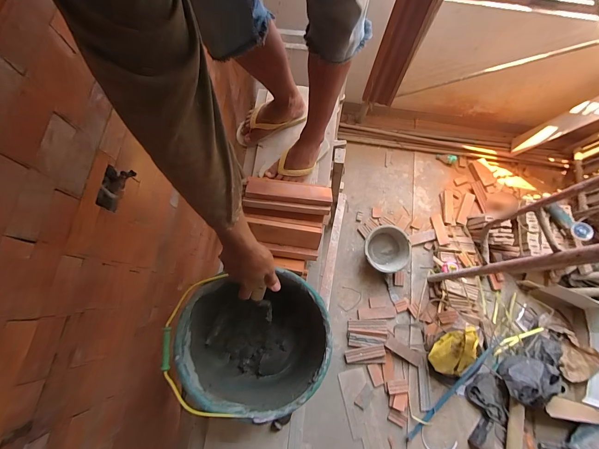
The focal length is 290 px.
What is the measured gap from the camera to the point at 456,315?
5.487ft

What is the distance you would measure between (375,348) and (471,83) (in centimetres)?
179.4

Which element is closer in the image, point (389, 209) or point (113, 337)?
point (113, 337)

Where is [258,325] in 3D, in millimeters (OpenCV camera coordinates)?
(-103, 252, 717)

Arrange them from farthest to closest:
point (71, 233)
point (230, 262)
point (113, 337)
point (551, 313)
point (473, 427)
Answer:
point (551, 313), point (473, 427), point (113, 337), point (71, 233), point (230, 262)

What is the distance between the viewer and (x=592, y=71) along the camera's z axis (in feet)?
5.24

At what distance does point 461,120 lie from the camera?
1992mm

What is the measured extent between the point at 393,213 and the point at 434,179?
1.348 ft

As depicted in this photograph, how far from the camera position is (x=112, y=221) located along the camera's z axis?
0.71 metres

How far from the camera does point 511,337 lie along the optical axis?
1.64 meters

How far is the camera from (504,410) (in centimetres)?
153.5

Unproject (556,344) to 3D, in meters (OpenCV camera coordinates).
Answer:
(1.425, 0.667, 1.599)

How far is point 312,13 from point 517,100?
1.87 m

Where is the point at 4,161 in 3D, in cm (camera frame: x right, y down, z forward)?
(-44.2, -9.4, 43.2)

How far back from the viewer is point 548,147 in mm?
2034

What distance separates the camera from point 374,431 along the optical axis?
1.56 metres

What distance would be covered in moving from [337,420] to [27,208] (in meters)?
1.67

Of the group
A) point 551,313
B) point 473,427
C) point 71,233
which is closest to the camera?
point 71,233

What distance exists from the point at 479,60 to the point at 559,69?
51.8cm

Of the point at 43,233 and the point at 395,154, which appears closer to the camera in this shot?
the point at 43,233

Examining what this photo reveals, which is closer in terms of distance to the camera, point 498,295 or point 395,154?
point 498,295

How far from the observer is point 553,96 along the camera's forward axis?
173.3 centimetres

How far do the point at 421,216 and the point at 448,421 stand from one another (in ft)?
3.90
